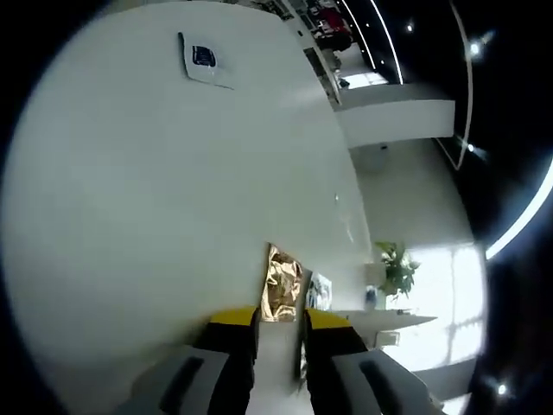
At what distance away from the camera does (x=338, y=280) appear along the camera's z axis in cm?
34.8

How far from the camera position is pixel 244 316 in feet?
0.30

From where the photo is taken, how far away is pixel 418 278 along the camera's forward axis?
6.076 feet

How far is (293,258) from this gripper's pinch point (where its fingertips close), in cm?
6.1

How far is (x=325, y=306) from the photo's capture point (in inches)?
9.59

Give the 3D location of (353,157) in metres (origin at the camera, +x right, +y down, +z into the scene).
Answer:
(1.302, -1.255, 3.036)

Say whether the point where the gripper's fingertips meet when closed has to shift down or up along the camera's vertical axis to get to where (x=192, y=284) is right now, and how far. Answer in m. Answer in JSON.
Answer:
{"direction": "up", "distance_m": 0.019}

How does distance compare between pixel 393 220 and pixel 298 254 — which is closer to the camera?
pixel 298 254

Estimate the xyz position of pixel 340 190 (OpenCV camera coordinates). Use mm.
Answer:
(157, -96, 476)

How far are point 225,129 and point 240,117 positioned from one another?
2.7 centimetres

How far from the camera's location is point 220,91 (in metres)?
0.11

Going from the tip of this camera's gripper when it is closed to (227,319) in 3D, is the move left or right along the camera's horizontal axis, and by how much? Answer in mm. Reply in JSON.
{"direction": "left", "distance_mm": 28}

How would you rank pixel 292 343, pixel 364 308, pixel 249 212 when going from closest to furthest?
pixel 249 212 < pixel 292 343 < pixel 364 308

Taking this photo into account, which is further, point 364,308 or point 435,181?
point 435,181

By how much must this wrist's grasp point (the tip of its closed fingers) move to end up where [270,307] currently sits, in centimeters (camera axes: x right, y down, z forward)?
(-0.8, 1.6, 1.3)

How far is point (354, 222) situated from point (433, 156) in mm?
3120

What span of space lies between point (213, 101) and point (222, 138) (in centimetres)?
3.3

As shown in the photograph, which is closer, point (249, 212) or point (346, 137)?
point (249, 212)

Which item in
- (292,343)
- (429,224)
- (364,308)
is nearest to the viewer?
(292,343)

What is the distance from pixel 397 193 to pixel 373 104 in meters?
1.40

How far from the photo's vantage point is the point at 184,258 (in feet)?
0.27

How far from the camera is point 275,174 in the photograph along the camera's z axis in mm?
174

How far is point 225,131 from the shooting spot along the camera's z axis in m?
0.12

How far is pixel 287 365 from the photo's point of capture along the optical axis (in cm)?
15.0

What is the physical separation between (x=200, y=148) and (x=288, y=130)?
152 mm

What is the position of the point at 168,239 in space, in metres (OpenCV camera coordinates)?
(-0.056, 0.007, 0.076)

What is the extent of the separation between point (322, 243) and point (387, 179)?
9.645 feet
